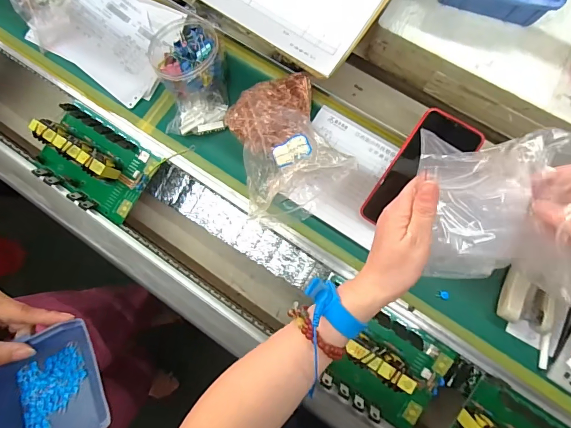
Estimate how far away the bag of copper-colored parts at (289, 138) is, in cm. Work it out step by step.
Edge pixels: (264, 81), (303, 219)
Actual size ≈ 17.9 cm
Size in the image = √((303 − 264)² + (219 − 81)²) = 143 px
Focal length ≈ 370 px
Depth = focal length × actual size ÷ size in the image = 370 × 17.9 ÷ 143 = 46.3 cm
